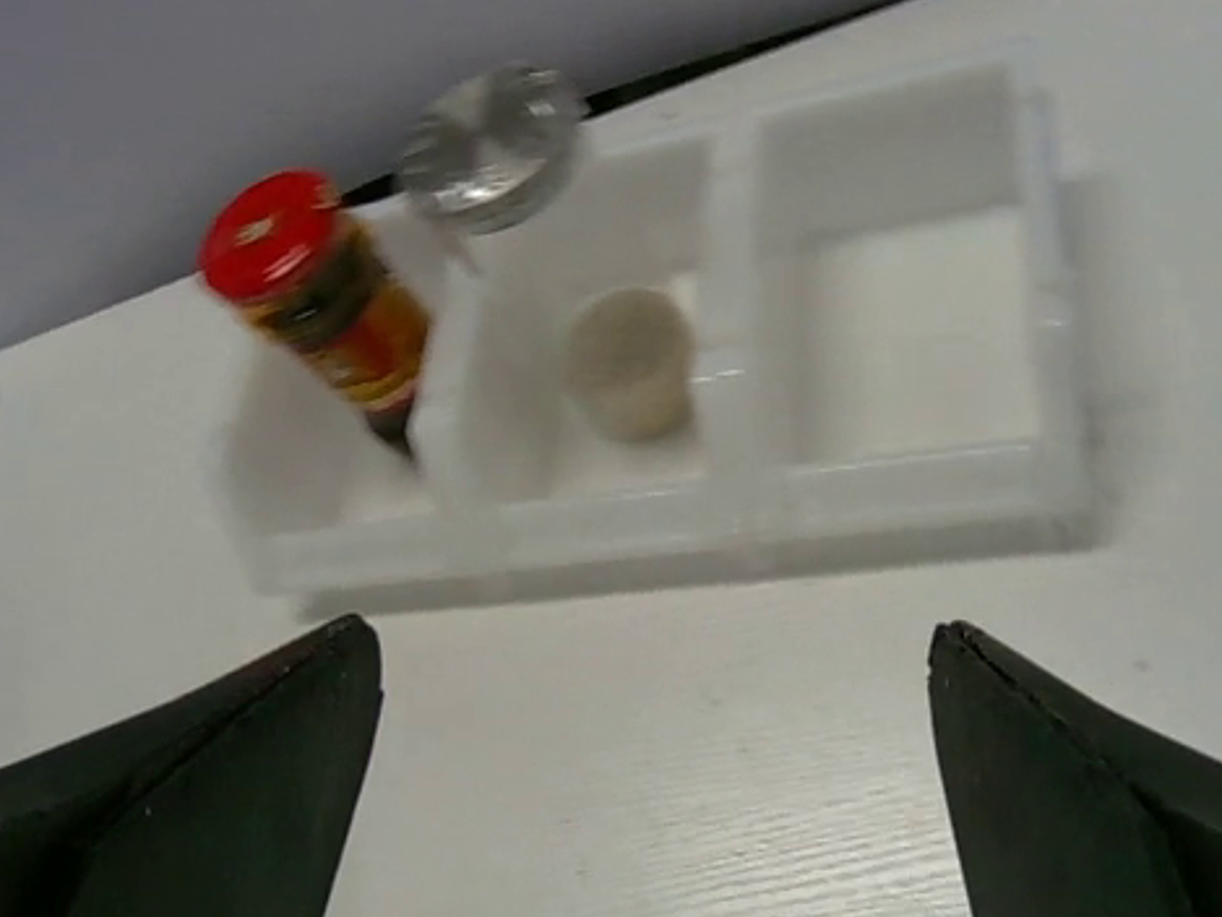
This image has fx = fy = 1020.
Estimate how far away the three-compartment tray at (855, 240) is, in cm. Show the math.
Physical span ≈ 19.2 cm
Edges: (616, 140), (661, 581)
Apparent span = √((661 - 616)² + (581 - 140)²) = 443 px
Depth = focal length × physical span / apparent span = 1020 × 19.2 / 443 = 44.2 cm
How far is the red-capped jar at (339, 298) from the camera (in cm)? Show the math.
Physical span ≈ 5.2 cm
Edges: (295, 349), (378, 256)
Apparent span = √((378 - 295)² + (349 - 256)²) = 125 px
Depth = focal length × physical span / apparent span = 1020 × 5.2 / 125 = 42.4 cm
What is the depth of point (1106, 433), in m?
0.390
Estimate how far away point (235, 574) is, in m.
0.522
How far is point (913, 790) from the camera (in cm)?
35.4
